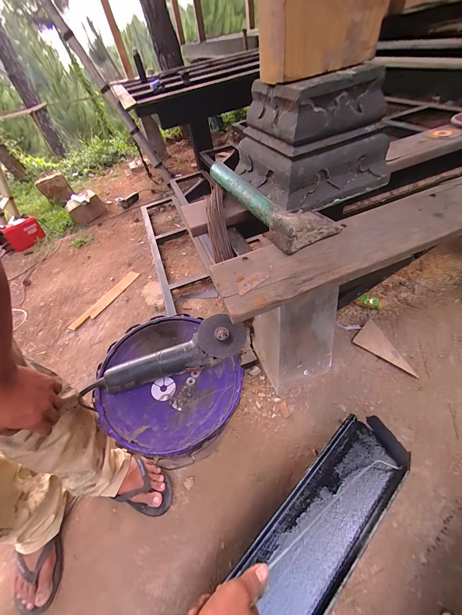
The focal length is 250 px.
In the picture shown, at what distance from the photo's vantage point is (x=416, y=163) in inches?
20.68

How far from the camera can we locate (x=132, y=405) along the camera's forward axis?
1.646 ft

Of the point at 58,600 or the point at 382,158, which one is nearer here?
the point at 382,158

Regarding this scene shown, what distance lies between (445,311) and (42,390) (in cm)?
139.9

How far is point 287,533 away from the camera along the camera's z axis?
20.67 inches

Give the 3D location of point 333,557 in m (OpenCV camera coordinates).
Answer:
(0.202, 0.493, 0.491)

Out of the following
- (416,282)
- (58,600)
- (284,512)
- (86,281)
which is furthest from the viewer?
(86,281)

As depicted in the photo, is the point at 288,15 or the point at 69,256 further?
the point at 69,256

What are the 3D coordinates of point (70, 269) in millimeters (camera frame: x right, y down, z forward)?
(-1039, -245, 1610)

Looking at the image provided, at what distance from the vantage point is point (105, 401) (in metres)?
0.496

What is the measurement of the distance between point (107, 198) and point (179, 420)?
2468 millimetres

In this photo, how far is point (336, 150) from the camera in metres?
0.370

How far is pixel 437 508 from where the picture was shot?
24.94 inches

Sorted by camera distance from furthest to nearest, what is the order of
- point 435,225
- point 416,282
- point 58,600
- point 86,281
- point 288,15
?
point 86,281 > point 416,282 > point 58,600 > point 435,225 > point 288,15

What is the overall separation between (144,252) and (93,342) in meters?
0.677

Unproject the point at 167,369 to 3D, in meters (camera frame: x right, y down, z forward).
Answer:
(-0.129, 0.126, 0.503)

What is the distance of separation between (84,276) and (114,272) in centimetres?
18.8

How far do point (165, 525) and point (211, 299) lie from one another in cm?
83.7

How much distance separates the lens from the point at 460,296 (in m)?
1.117

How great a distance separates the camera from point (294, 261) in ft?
1.108

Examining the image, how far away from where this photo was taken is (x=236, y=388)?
1.710ft

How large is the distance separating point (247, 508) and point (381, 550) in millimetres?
322

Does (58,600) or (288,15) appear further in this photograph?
(58,600)
